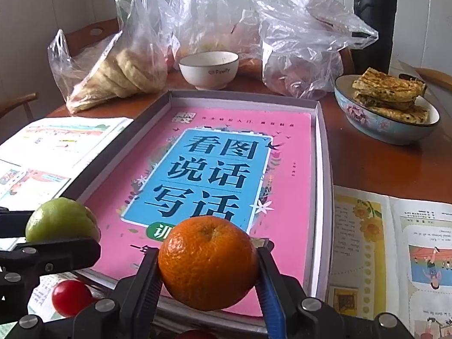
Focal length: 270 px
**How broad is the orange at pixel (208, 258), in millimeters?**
41 millimeters

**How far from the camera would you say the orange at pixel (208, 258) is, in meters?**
0.099 meters

